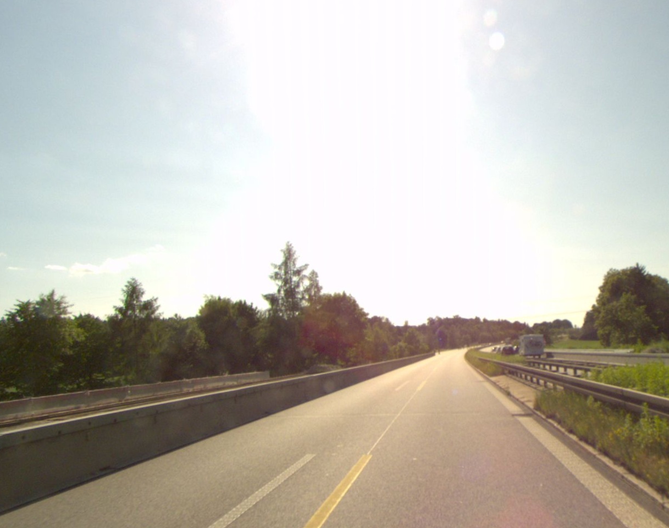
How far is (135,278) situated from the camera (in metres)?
54.1

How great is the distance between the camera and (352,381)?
23108 millimetres

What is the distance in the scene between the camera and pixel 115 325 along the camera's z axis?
52.0 m

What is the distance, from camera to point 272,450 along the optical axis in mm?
8627

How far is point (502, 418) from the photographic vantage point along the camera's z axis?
10810 millimetres

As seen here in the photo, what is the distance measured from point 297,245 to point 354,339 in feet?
41.4

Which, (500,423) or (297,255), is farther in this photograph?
(297,255)

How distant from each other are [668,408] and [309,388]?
479 inches

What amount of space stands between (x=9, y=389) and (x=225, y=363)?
93.1ft

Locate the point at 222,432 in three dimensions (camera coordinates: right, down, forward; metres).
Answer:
(-2.20, 3.39, 10.41)

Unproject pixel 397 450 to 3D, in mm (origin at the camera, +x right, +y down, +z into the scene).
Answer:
(1021, 3054, 7905)

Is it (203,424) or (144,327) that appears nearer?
(203,424)

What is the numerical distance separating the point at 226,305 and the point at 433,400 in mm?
58501

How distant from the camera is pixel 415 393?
18.0 m

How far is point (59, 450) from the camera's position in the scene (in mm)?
6505

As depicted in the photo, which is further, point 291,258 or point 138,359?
point 138,359

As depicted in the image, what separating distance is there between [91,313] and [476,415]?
43.7 meters

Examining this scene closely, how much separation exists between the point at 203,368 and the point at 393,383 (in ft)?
138

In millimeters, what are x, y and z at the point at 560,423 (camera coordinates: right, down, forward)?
(4088, 2845, 8215)

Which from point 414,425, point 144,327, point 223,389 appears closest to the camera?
point 414,425

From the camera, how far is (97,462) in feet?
23.0

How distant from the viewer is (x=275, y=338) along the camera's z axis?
4057cm

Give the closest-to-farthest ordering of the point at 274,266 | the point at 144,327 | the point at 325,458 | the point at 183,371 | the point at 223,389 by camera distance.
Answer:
the point at 325,458
the point at 223,389
the point at 274,266
the point at 144,327
the point at 183,371
